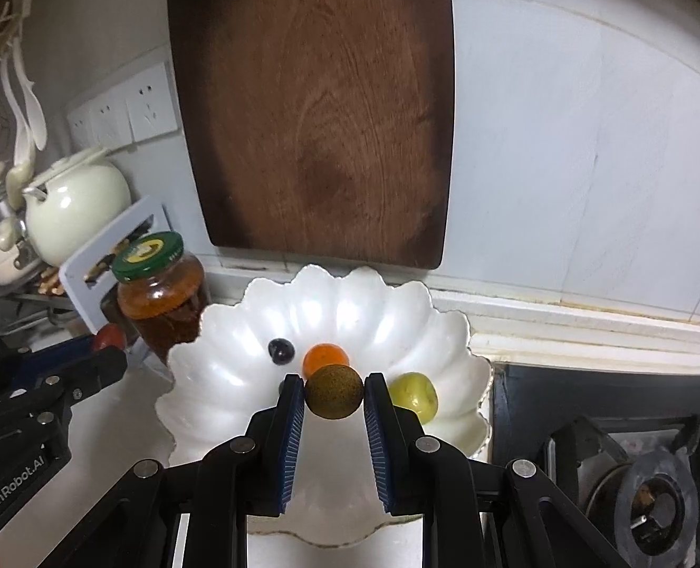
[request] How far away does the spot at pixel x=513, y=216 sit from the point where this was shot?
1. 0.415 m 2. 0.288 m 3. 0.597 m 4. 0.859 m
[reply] 2.
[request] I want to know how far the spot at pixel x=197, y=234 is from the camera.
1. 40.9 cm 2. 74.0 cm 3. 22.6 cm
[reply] 1.
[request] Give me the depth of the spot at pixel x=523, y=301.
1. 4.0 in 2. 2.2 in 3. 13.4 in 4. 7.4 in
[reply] 3.
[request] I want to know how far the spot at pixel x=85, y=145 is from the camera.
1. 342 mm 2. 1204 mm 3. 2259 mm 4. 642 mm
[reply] 1.
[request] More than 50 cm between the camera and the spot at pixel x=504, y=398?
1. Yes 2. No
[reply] 2.
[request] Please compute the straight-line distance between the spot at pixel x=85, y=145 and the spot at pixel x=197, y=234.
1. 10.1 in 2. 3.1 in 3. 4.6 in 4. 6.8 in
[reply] 1.
